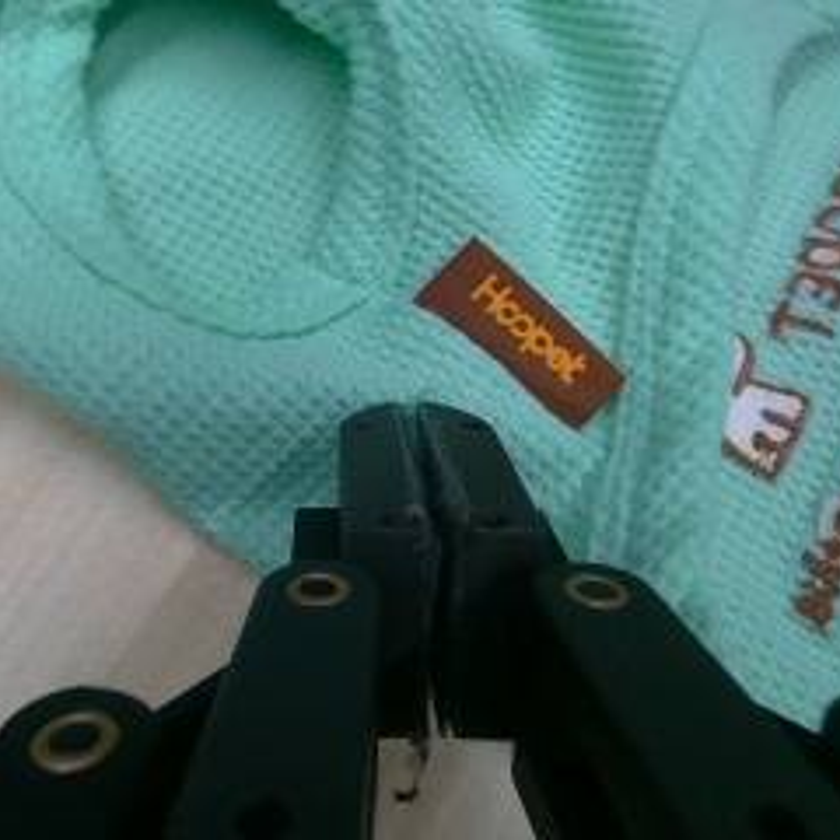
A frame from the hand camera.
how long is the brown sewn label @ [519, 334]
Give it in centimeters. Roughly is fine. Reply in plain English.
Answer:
Looks like 3 centimetres.
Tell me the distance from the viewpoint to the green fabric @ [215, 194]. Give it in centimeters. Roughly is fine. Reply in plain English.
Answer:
Estimated at 11 centimetres.
